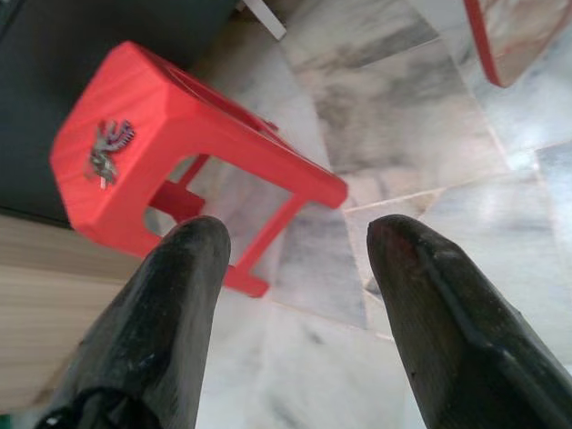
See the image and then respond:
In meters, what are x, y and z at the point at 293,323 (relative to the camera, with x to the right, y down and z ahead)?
(0.015, 0.237, 0.800)

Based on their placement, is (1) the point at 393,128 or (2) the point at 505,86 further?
(1) the point at 393,128

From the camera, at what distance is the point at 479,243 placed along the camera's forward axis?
637mm

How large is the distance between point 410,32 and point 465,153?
0.333 m

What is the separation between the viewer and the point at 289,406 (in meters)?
0.757

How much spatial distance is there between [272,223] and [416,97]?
1.350ft

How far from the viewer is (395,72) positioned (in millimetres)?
822

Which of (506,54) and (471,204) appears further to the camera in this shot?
(471,204)

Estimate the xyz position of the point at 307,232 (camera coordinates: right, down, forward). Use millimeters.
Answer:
(49, 41, 838)

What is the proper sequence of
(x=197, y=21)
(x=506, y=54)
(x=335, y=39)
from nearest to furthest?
(x=506, y=54) < (x=197, y=21) < (x=335, y=39)

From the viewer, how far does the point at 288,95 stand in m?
0.978

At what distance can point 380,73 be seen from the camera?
84.0cm

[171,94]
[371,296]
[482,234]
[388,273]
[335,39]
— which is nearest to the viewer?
[388,273]

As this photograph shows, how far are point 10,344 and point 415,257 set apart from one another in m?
1.146

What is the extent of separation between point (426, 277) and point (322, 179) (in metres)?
0.672

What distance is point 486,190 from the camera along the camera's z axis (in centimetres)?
65.2

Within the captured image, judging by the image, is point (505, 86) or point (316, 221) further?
point (316, 221)

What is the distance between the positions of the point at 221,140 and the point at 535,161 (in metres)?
0.530

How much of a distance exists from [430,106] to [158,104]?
0.549 meters

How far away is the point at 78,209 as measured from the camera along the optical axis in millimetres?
540

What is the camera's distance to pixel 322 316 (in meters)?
0.766

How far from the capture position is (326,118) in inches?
35.05

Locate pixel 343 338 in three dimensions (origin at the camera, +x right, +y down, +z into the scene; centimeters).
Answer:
(11.4, 24.7, 73.0)
